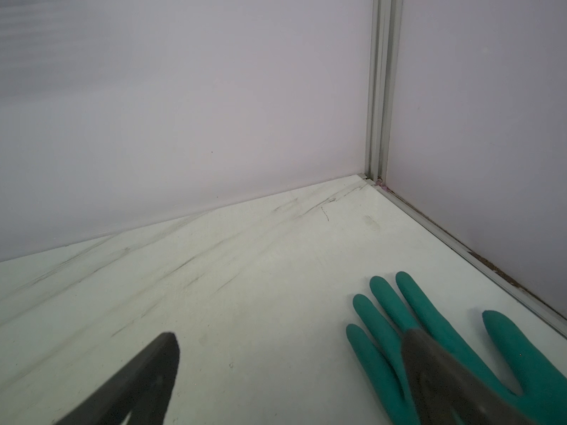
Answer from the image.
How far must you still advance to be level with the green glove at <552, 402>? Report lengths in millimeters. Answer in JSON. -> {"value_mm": 18}
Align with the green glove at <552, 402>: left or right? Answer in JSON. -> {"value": "right"}
